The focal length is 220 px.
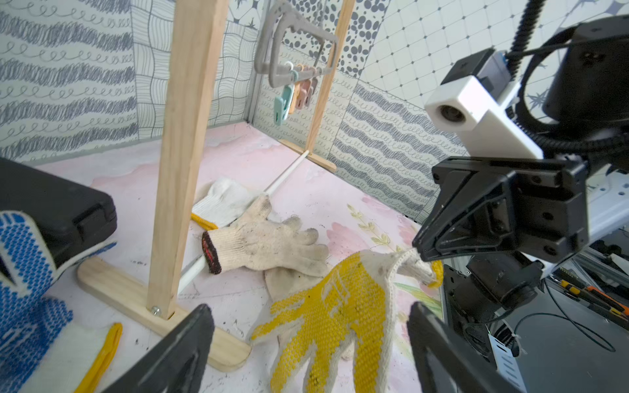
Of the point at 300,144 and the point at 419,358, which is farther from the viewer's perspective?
the point at 300,144

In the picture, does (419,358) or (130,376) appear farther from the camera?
(419,358)

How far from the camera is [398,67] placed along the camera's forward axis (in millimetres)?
603

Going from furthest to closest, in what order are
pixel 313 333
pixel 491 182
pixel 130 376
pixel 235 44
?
1. pixel 235 44
2. pixel 313 333
3. pixel 491 182
4. pixel 130 376

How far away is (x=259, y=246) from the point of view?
0.356m

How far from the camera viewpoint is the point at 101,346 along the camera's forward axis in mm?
217

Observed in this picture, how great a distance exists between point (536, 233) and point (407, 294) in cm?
29.9

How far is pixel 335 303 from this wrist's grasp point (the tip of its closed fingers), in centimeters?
12.6

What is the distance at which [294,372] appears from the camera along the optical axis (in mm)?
223

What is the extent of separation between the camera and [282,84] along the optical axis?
27.6cm

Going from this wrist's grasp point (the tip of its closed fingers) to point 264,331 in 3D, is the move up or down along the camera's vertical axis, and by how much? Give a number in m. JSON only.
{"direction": "down", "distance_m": 0.108}

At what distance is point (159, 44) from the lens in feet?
1.528

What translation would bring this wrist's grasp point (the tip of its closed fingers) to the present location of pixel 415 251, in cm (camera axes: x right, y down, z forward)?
(8.4, -0.6, 8.1)

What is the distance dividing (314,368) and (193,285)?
0.631 ft

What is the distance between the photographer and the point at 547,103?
0.635 feet

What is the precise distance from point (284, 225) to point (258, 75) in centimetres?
57.7

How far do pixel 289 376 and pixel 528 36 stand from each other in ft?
1.112

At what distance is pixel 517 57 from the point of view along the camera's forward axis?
6.29 inches

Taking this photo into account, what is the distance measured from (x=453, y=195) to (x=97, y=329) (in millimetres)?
365

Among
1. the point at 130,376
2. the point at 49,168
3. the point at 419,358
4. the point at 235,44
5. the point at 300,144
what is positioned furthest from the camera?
the point at 300,144

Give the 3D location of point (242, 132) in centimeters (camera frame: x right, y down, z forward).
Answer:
(-21.9, -17.6, 71.0)

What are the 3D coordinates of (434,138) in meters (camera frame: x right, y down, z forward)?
(0.356, -0.142, 0.631)

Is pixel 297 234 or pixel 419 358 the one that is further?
pixel 297 234

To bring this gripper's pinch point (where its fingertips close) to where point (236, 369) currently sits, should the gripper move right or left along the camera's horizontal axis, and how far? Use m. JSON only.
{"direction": "left", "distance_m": 0.083}

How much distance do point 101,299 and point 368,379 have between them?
0.294m

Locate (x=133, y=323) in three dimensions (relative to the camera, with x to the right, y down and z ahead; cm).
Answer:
(-19.8, 13.9, 24.6)

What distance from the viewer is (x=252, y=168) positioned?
57.0 cm
